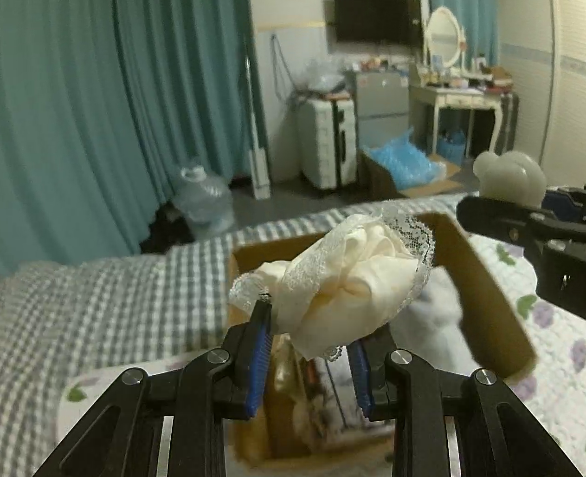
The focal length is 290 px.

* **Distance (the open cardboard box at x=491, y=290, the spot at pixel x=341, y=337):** 0.7 feet
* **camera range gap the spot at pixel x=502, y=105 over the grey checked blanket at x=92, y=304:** 4.4 feet
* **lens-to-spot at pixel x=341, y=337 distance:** 0.3 feet
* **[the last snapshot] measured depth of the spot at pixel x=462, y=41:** 5.4 feet
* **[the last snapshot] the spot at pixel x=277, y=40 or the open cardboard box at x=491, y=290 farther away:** the spot at pixel x=277, y=40
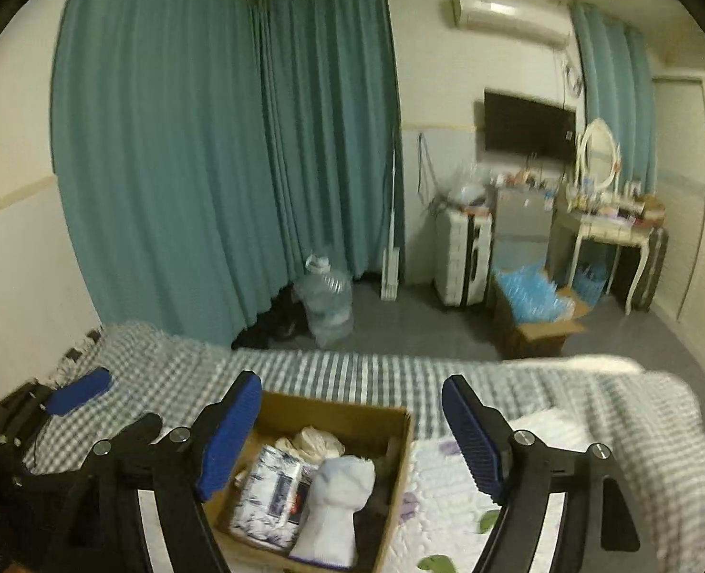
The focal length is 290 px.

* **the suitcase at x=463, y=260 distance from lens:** 5.4 feet
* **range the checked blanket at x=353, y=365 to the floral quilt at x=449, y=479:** 0.8 feet
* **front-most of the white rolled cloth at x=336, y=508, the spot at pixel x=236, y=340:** the white rolled cloth at x=336, y=508
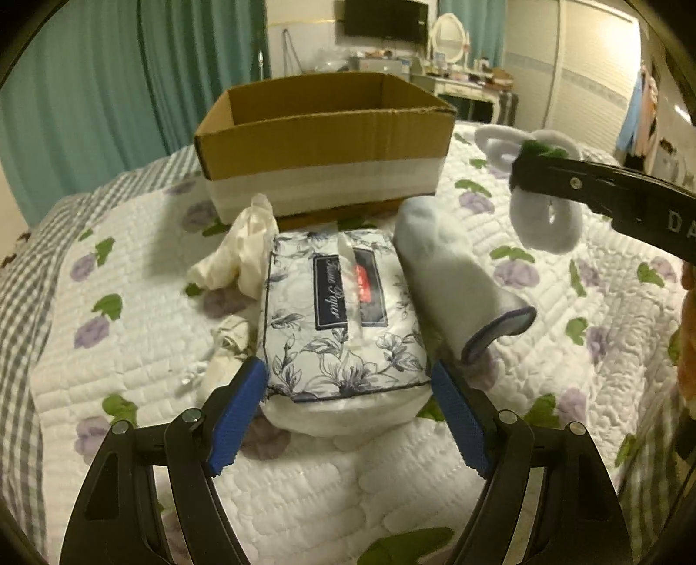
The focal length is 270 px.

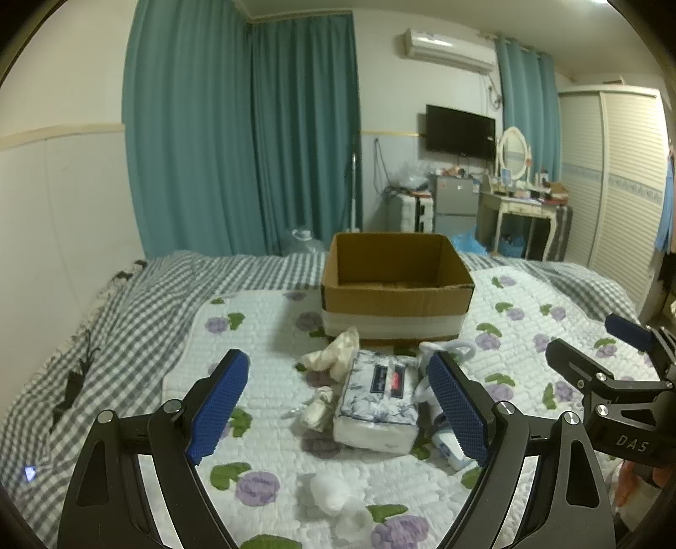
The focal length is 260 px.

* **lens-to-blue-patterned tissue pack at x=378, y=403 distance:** 0.8 feet
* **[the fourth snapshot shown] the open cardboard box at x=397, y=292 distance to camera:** 1.1 feet
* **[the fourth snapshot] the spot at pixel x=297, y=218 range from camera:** 7.6 feet
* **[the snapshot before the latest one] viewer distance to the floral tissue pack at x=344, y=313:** 0.4 feet
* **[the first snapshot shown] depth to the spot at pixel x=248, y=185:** 7.1 feet
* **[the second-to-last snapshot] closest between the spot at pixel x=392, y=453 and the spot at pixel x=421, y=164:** the spot at pixel x=392, y=453
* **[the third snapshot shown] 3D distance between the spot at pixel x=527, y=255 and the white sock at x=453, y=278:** 0.5 feet
